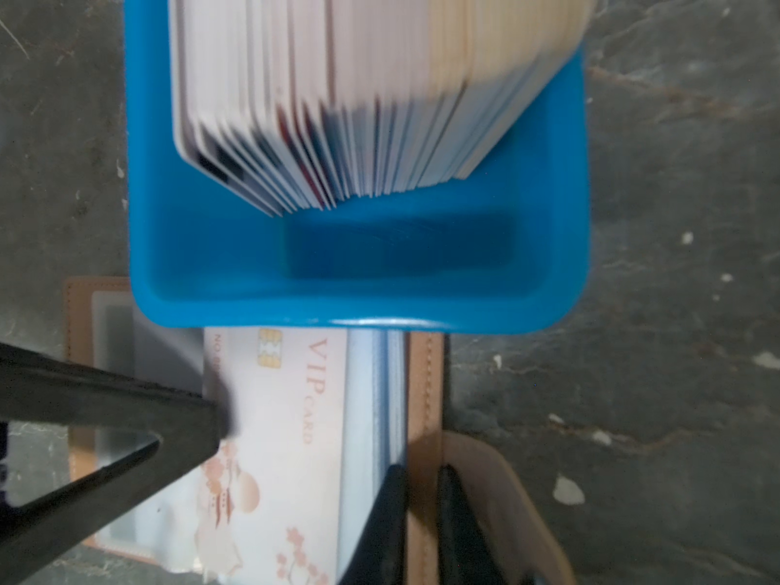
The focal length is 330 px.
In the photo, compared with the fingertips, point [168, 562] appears lower.
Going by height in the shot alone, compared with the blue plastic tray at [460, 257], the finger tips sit lower.
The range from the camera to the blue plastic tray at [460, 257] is 0.094 meters.
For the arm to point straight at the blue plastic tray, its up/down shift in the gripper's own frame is 0.054 meters up.
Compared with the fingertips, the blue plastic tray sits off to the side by 0.009 meters to the right.
